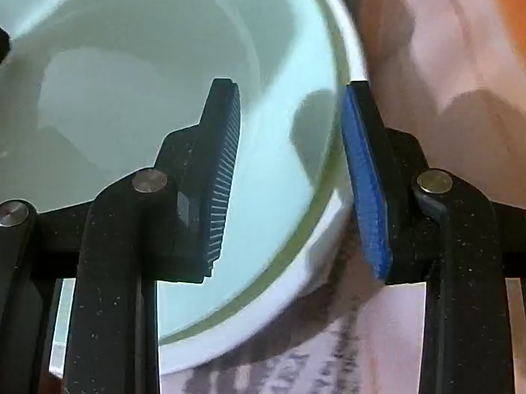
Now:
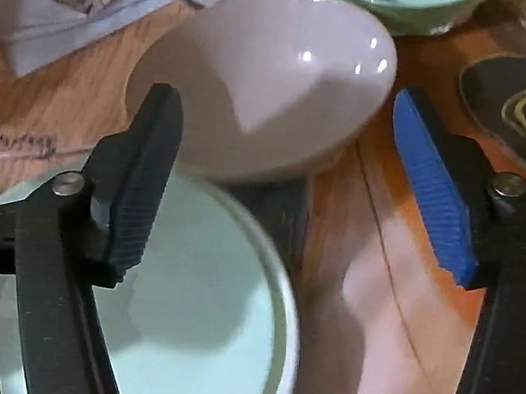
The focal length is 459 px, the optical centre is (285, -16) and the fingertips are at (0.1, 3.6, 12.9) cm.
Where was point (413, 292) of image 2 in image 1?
[494, 57]
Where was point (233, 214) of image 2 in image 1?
out of view
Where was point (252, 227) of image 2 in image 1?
out of view
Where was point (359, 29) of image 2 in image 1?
out of view
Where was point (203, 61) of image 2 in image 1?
out of view
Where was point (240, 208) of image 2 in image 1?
out of view
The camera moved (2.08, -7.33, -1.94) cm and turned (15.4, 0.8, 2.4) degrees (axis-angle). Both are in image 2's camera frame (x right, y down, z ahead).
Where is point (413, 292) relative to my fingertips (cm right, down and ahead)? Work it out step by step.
In image 1: (494, 57)
Lens distortion: too large to triangulate
Estimated depth: about 16.8 cm
Right of the camera: about 5.8 cm
Down from the camera: about 14.0 cm
From the fingertips = (right, down, depth) - fingertips = (5.8, 14.0, 16.8) - (0.1, 3.6, 12.9) = (5.7, 10.4, 3.9) cm
Between the fingers? no
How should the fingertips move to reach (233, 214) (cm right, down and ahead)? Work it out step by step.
In image 1: out of view, so can't triangulate
Estimated depth: about 19.7 cm
Right of the camera: about -2.5 cm
Down from the camera: about 10.9 cm
From the fingertips = (right, down, depth) - fingertips = (-2.5, 10.9, 19.7) - (0.1, 3.6, 12.9) = (-2.6, 7.3, 6.8) cm
Between the fingers? no
